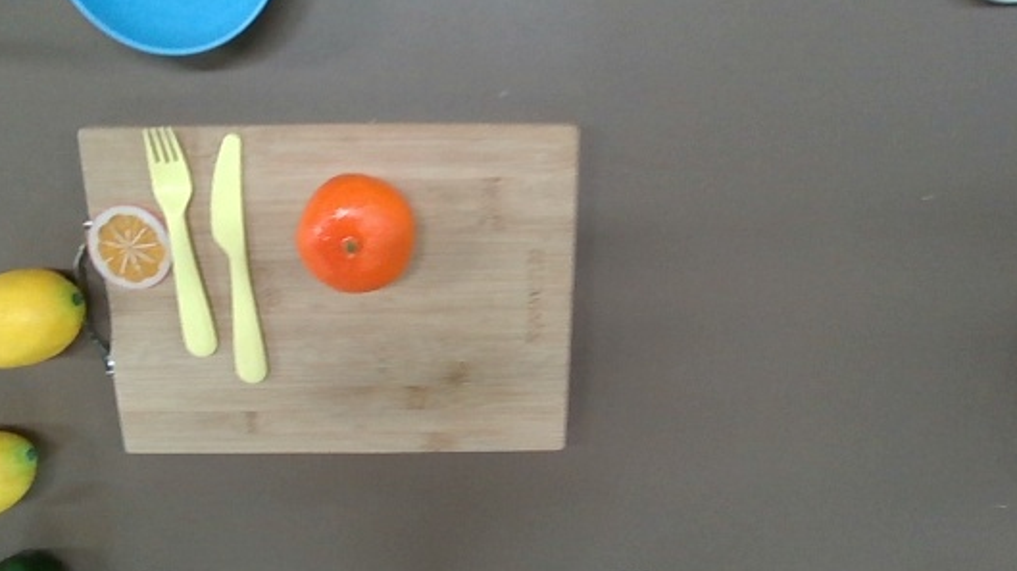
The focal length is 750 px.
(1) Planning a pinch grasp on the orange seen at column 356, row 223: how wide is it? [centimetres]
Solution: 7.3 cm
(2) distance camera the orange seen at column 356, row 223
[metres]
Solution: 0.454 m
